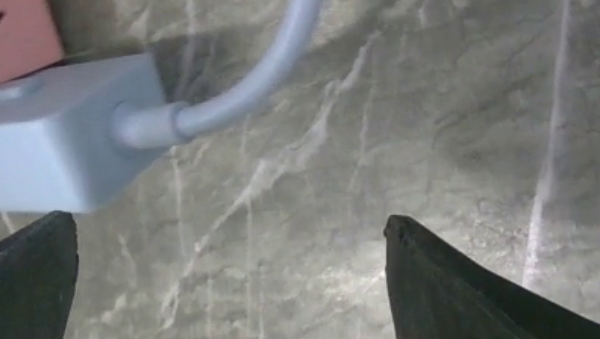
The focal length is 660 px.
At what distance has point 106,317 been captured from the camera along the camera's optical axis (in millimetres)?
244

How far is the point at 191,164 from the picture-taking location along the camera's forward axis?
0.204 m

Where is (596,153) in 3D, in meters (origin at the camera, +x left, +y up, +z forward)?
(-0.068, 0.004, 0.157)

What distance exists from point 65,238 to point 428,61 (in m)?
0.095

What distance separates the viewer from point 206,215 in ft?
0.687

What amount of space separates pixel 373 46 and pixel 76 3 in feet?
0.318

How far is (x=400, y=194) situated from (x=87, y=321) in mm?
140

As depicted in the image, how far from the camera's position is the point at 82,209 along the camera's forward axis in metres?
0.155

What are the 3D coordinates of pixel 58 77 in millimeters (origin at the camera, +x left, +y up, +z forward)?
(65, 25, 173)

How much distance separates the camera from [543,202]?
0.166 metres

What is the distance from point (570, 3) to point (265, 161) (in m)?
0.090

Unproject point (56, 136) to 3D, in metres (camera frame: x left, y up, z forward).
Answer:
(0.056, 0.008, 0.148)

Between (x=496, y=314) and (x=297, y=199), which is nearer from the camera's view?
(x=496, y=314)

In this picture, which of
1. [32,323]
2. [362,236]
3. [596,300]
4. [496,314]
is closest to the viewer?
[496,314]

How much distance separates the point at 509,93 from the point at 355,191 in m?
0.050

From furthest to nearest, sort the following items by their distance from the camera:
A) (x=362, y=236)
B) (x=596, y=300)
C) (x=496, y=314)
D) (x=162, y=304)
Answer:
(x=162, y=304), (x=362, y=236), (x=596, y=300), (x=496, y=314)

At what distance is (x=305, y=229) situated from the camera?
0.196m

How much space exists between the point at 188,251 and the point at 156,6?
3.16 inches

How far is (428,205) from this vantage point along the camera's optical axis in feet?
0.585

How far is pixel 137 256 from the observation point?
0.746 ft

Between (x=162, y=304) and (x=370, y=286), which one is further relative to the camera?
(x=162, y=304)

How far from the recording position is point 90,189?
0.506 feet

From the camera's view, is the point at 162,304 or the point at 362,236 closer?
the point at 362,236
